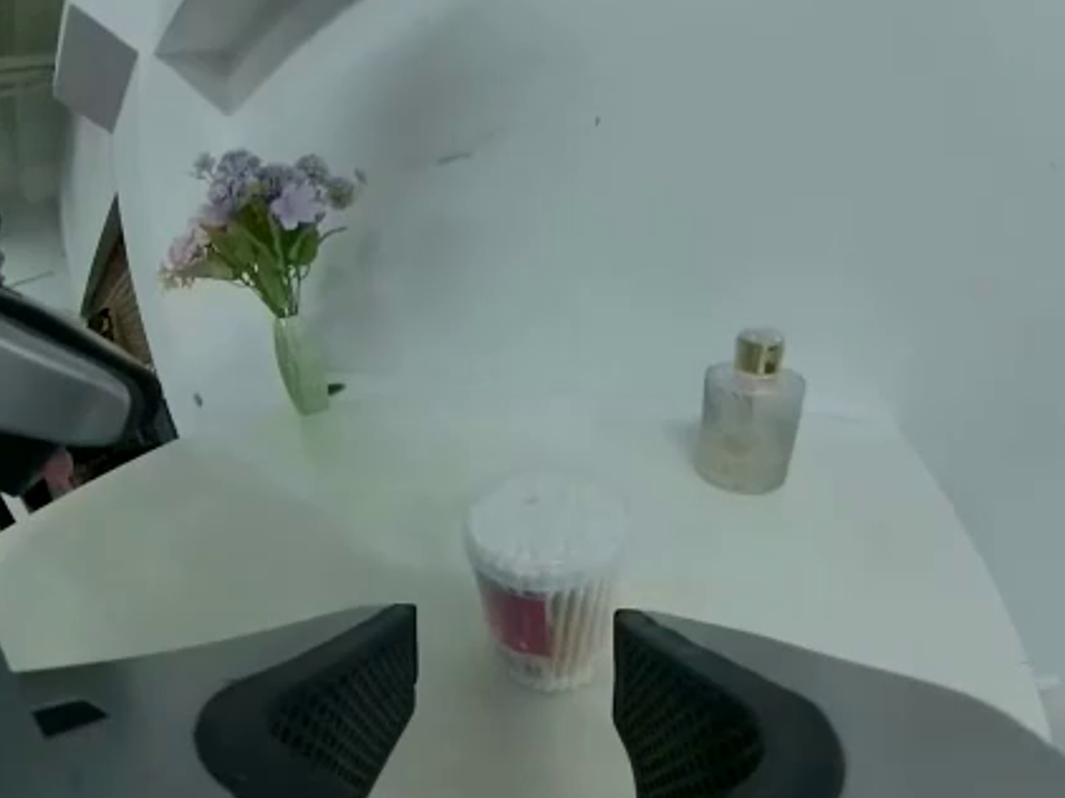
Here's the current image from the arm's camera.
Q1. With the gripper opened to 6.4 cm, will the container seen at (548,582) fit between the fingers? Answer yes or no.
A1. yes

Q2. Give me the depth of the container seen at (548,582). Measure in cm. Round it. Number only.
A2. 11

